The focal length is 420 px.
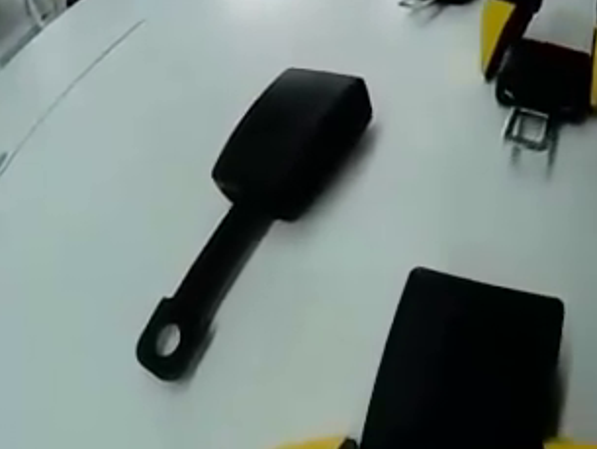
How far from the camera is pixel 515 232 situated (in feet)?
0.50

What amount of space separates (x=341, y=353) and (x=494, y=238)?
0.250 feet

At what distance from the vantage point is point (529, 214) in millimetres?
154

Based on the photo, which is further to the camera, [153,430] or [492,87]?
[492,87]

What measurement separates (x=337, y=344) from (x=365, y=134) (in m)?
0.11

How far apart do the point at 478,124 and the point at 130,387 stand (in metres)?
0.21

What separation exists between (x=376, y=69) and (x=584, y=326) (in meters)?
0.19

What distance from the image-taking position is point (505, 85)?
18.7 cm

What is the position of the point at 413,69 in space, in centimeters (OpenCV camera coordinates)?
(6.6, -9.5, 23.5)

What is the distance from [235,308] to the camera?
0.554 ft

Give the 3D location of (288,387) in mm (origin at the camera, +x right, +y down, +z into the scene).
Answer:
(-6, 58, 143)

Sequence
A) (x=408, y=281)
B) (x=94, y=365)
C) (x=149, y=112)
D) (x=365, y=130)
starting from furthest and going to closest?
1. (x=149, y=112)
2. (x=365, y=130)
3. (x=94, y=365)
4. (x=408, y=281)

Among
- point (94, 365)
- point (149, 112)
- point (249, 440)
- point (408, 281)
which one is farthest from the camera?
point (149, 112)

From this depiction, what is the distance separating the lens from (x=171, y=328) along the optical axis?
16.7 centimetres

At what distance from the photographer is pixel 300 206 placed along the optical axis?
0.18 metres

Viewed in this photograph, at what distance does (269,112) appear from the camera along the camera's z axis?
0.632ft

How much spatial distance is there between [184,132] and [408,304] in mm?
197

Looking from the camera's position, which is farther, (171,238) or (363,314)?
(171,238)

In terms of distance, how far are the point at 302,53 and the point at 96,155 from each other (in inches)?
6.47

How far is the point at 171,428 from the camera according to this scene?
146 mm

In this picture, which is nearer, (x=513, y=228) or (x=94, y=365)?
(x=513, y=228)

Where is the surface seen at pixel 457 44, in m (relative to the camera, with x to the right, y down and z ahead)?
(0.098, -0.122, 0.244)

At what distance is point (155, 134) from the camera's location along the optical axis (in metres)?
0.27
